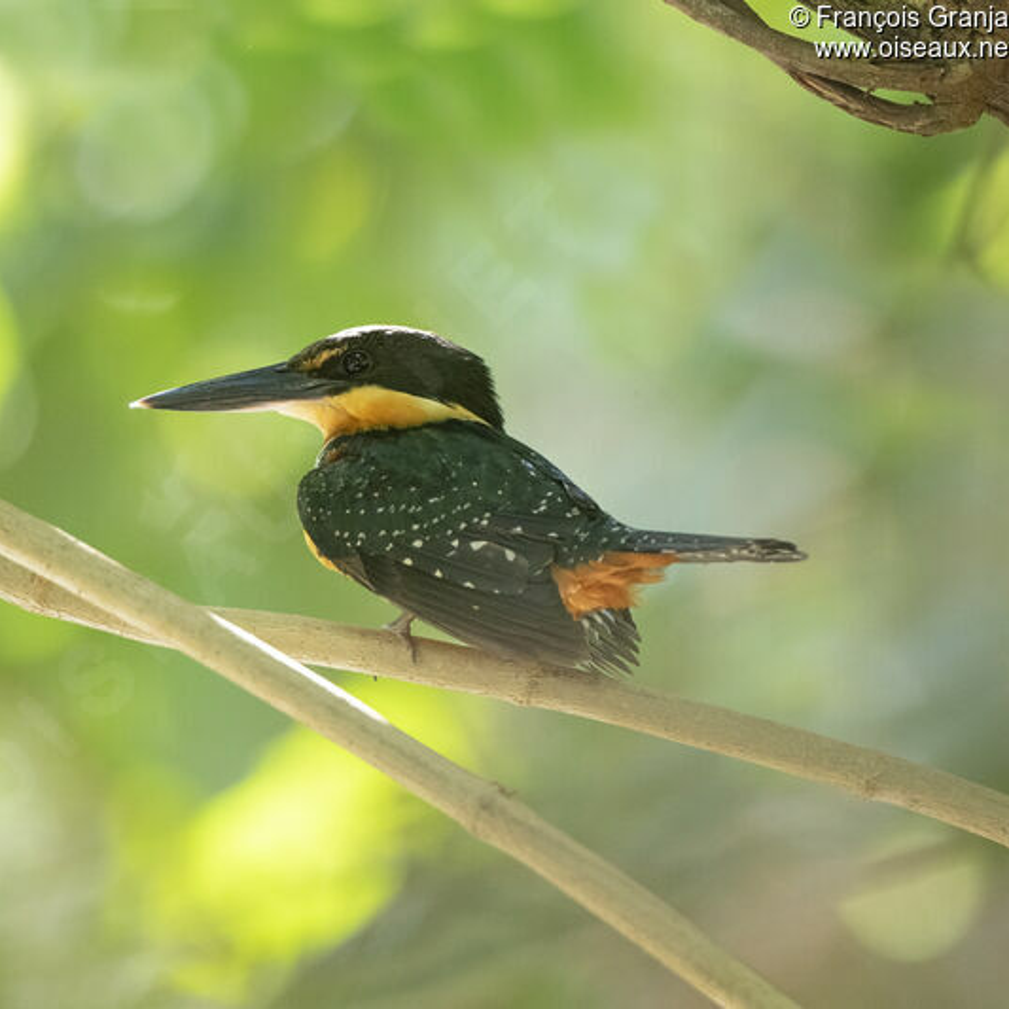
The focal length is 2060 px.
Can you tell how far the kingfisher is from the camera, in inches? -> 13.8 in
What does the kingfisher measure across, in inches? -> 1.6 in
